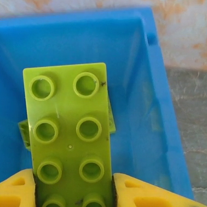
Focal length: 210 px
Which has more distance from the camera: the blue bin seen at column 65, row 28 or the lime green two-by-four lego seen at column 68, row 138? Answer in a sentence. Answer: From the camera's viewpoint, the farther of the lime green two-by-four lego seen at column 68, row 138 and the blue bin seen at column 65, row 28 is the blue bin.
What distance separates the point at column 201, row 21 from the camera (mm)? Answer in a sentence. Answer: In camera coordinates, the point at column 201, row 21 has a depth of 237 millimetres.
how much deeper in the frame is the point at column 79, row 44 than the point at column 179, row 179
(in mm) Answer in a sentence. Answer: Depth-wise, the point at column 79, row 44 exceeds the point at column 179, row 179 by 74 millimetres.
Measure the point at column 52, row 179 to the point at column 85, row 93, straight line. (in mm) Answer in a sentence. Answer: The distance from the point at column 52, row 179 to the point at column 85, row 93 is 35 millimetres.
